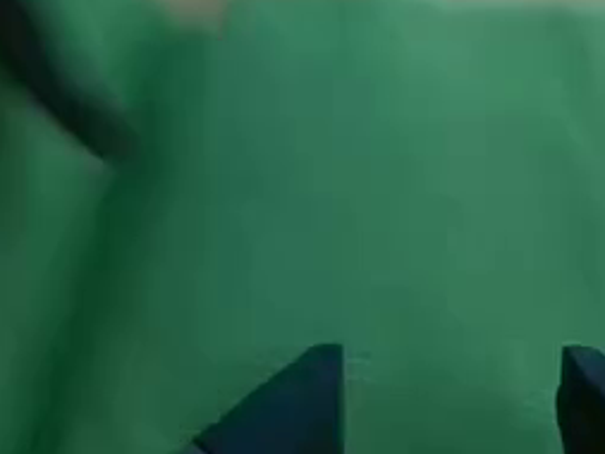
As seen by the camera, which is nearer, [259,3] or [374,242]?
[374,242]

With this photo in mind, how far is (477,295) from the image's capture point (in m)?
0.125

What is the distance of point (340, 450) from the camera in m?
0.097

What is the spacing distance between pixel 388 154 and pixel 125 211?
1.89 inches

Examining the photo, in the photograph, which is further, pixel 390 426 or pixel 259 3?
pixel 259 3

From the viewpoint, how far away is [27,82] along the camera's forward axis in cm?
9.8

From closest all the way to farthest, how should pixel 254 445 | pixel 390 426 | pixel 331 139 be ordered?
pixel 254 445 → pixel 390 426 → pixel 331 139

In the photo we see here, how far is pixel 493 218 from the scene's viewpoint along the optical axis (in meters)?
0.130

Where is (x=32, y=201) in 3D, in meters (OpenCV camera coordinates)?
(-0.048, -0.004, 0.145)

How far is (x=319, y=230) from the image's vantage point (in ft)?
0.439

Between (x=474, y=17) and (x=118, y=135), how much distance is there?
7.1cm

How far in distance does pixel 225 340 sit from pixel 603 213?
0.067 m

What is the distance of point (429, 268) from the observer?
0.128 meters

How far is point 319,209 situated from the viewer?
135 millimetres

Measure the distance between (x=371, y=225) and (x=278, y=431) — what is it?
60 mm

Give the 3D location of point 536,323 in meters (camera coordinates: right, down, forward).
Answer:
(0.038, 0.016, 0.121)

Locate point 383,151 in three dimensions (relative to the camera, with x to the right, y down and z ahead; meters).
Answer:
(0.015, -0.013, 0.138)

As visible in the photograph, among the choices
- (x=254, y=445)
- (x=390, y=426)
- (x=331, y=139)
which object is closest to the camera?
(x=254, y=445)

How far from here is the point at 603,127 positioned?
134 mm

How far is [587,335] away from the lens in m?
0.119

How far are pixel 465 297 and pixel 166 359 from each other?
0.050 m

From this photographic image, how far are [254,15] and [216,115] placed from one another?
0.078 ft

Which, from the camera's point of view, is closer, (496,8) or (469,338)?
(469,338)
